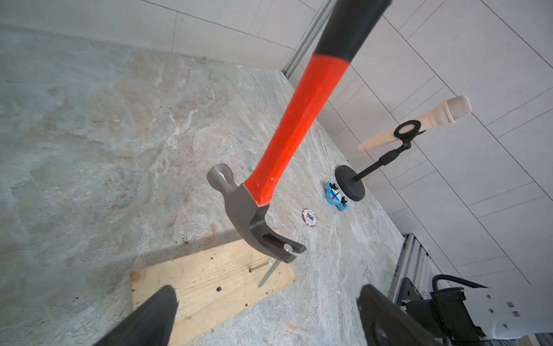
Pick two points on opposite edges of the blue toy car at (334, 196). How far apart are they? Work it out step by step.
Actual size ≈ 7.7 cm
Opposite edges: (326, 183), (343, 210)
Size in the image = sqrt((343 - 326)^2 + (210 - 183)^2) = 32 px
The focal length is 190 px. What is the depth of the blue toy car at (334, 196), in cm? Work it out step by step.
Distance = focal length * actual size / size in the image = 190 * 7.7 / 32 = 45.7 cm
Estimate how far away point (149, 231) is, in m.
0.25
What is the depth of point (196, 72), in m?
0.45
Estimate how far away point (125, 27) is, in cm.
39.6
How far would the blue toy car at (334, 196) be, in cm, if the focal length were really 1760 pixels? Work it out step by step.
Distance = focal length * actual size / size in the image = 1760 * 7.7 / 32 = 423.5 cm
